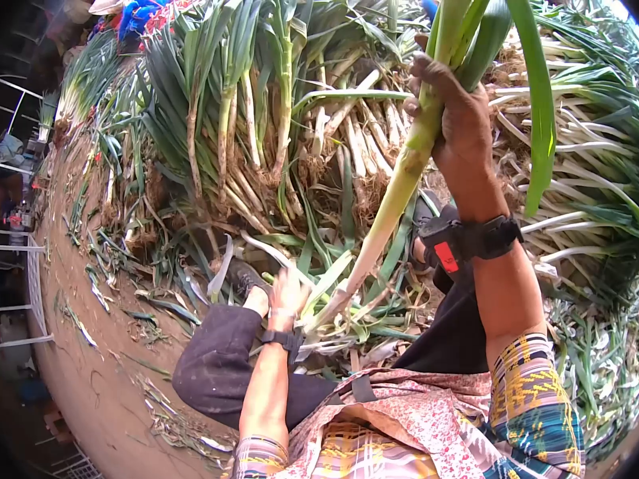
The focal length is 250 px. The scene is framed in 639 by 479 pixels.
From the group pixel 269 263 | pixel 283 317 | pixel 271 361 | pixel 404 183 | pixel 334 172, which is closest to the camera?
pixel 404 183

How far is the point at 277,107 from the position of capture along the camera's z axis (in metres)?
0.591

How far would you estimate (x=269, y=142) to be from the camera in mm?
633

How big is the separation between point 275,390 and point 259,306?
358mm

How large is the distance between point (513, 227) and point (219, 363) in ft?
1.688

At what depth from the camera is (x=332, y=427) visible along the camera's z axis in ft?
0.809

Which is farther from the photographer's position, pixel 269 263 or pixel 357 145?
pixel 269 263

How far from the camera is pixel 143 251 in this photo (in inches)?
36.35

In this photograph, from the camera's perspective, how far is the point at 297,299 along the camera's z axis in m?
0.453

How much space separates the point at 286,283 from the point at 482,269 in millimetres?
368

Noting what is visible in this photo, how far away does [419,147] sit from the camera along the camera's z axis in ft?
0.645

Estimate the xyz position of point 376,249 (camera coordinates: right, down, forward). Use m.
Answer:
(0.071, 0.013, 0.303)

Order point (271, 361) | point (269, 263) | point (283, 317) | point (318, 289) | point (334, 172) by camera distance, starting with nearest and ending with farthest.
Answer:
point (271, 361) < point (283, 317) < point (318, 289) < point (334, 172) < point (269, 263)

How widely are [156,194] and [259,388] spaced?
2.744 feet

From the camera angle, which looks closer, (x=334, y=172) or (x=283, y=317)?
(x=283, y=317)

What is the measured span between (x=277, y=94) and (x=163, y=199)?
62.2 cm

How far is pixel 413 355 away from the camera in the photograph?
13.35 inches

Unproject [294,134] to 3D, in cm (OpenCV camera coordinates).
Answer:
(-7.3, -30.4, 66.9)

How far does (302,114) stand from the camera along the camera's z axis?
2.053 ft

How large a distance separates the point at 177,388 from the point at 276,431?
0.222 meters

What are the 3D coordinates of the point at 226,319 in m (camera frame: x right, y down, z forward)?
(-0.237, 0.204, 0.570)

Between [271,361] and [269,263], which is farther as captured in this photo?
[269,263]

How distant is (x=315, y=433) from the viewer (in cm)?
18.2
